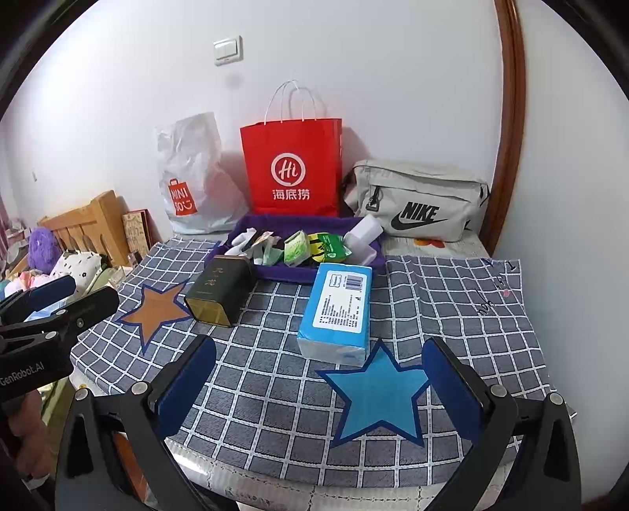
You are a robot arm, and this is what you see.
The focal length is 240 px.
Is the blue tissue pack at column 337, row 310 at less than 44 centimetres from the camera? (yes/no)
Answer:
yes
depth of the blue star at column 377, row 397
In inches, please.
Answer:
10.9 inches
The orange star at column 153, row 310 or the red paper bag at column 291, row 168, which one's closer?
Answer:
the orange star
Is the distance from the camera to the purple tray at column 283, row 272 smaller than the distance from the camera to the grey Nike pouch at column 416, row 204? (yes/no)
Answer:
yes
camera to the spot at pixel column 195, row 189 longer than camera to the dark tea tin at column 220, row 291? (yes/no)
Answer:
yes
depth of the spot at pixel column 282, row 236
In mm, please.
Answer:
590 millimetres
